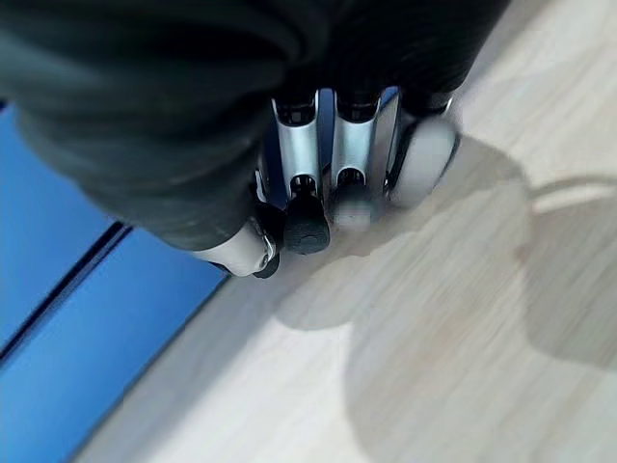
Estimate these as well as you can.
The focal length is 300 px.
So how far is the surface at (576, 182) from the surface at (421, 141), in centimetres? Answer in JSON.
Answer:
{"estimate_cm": 8.9}
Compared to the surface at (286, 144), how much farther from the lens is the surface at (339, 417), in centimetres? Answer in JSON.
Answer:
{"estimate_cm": 2.1}
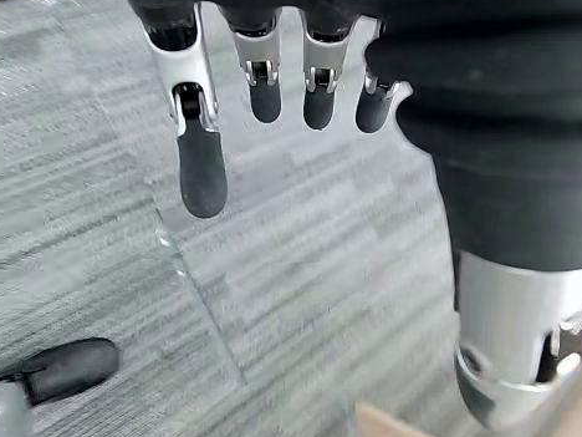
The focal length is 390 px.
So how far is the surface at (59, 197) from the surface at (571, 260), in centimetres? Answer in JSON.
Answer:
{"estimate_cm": 61.3}
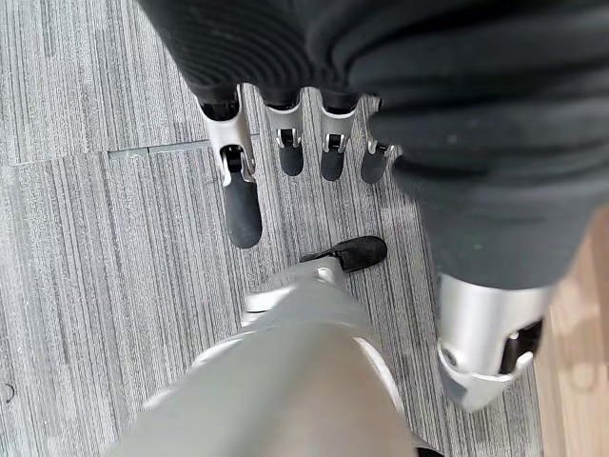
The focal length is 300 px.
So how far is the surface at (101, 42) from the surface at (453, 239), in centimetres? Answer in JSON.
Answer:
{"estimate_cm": 82.3}
